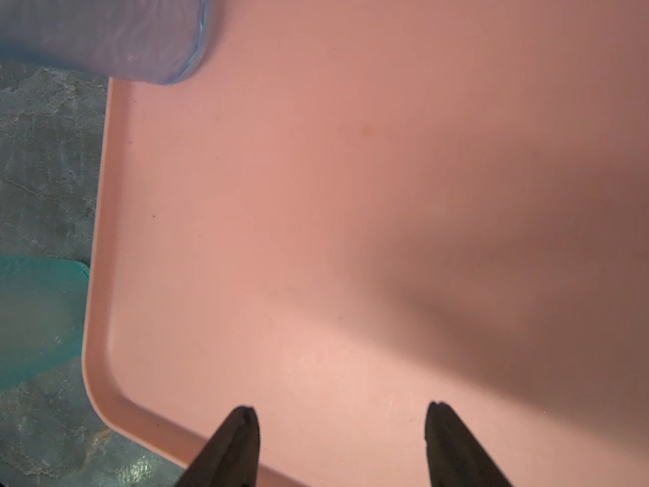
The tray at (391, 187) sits 14.5 centimetres from the camera.
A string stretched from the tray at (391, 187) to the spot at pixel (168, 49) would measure 12.7 centimetres.
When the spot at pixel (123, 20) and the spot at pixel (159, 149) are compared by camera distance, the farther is the spot at pixel (159, 149).
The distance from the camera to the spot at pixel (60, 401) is 24.9 centimetres.
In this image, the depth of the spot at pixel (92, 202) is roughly 23.1 centimetres.
